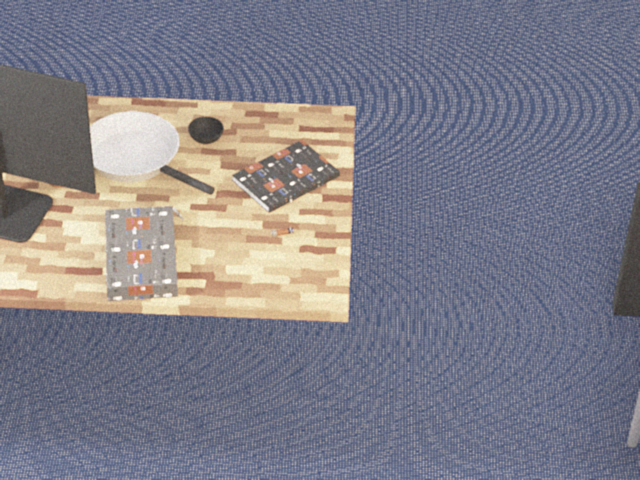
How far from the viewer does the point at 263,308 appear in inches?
145.42

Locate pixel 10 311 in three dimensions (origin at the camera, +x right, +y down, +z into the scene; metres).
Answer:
(-0.918, 0.212, 4.864)

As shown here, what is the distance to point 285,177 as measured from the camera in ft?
13.09

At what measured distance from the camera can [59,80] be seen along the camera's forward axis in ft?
11.64

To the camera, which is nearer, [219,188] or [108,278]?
[108,278]

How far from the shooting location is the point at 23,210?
12.776 feet

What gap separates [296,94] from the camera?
5.63 metres

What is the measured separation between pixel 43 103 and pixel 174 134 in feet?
1.70

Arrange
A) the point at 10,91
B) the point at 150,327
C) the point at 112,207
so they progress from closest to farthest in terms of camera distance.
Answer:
the point at 10,91 → the point at 112,207 → the point at 150,327

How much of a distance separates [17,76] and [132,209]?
0.45 meters

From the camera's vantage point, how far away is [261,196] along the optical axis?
3938mm

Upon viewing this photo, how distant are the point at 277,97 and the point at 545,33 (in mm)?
1036

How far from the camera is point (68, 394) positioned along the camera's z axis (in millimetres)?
4637

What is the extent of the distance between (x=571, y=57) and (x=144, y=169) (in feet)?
7.48

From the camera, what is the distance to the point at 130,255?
3.74m

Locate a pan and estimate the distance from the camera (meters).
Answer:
(137, 149), 4.072 meters

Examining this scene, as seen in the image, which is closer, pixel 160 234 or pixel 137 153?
pixel 160 234

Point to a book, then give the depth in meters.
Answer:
(285, 176), 3.992 meters

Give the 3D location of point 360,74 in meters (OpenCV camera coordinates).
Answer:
(0.141, -0.577, 5.719)
